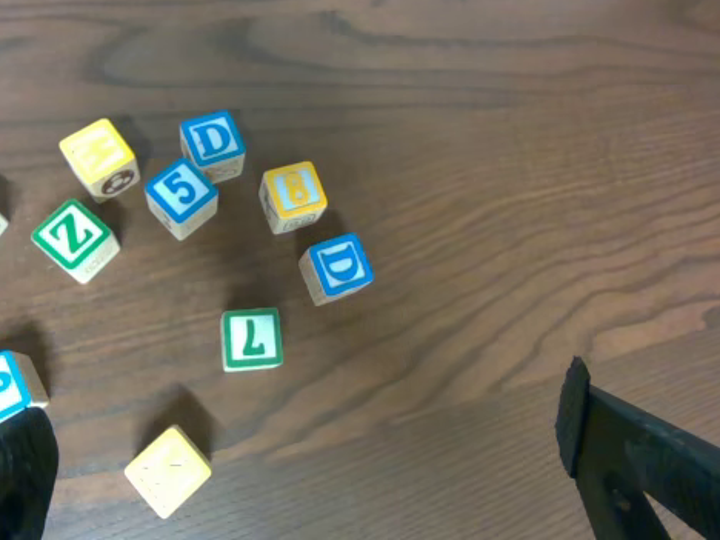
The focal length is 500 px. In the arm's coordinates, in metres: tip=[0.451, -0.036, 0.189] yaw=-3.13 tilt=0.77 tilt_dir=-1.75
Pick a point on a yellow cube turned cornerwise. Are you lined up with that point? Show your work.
Yellow cube turned cornerwise: pixel (293, 196)
Going straight down, the gripper lands at: (233, 434)
Error right in the picture ≈ 0.027 m
Error up in the picture ≈ 0.132 m
Picture right, in the arm's axes = (cos(yaw), sin(yaw)) = (cos(-3.13), sin(-3.13)) = (-1.000, -0.012)
Picture up, in the arm's axes = (-sin(yaw), cos(yaw)) = (0.012, -1.000)
Move = error right × picture right + error up × picture up = 0.027 × (-1.000, -0.012) + 0.132 × (0.012, -1.000) = (-0.025, -0.132) m
New position = tip + move = (0.451, -0.036) + (-0.025, -0.132) = (0.426, -0.168) m
Distance to move = √((-0.025)² + (-0.132)²) = 0.134 m
Lined up (within 0.02 m)? 0.134 ≥ 0.02, so no
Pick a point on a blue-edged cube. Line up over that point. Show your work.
Blue-edged cube: pixel (337, 271)
Going straight down, the gripper lands at: (233, 434)
Error right in the picture ≈ 0.053 m
Error up in the picture ≈ 0.088 m
Picture right, in the arm's axes = (cos(yaw), sin(yaw)) = (cos(-3.13), sin(-3.13)) = (-1.000, -0.012)
Picture up, in the arm's axes = (-sin(yaw), cos(yaw)) = (0.012, -1.000)
Move = error right × picture right + error up × picture up = 0.053 × (-1.000, -0.012) + 0.088 × (0.012, -1.000) = (-0.052, -0.089) m
New position = tip + move = (0.451, -0.036) + (-0.052, -0.089) = (0.399, -0.125) m
Distance to move = √((-0.052)² + (-0.089)²) = 0.103 m
Lined up before moving (within 0.02 m)? 0.103 ≥ 0.02, so no
